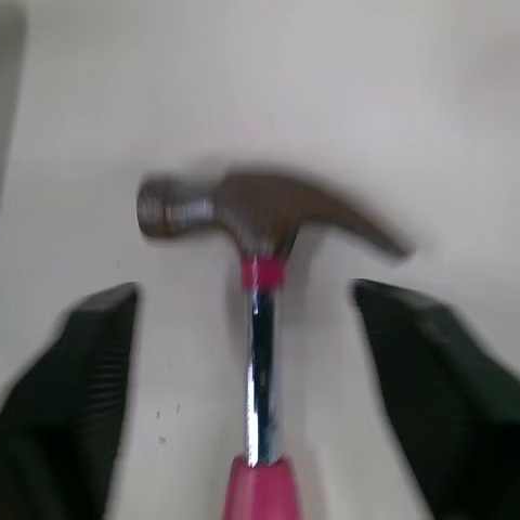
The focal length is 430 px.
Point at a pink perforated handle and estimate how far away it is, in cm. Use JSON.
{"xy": [262, 492], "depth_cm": 10.4}
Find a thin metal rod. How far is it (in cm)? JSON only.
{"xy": [262, 421], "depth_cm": 10.9}
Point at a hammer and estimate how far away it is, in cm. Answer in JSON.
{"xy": [259, 206], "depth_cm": 11.5}
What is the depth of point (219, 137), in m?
0.134
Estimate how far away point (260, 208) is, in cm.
11.5
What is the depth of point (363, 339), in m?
0.111
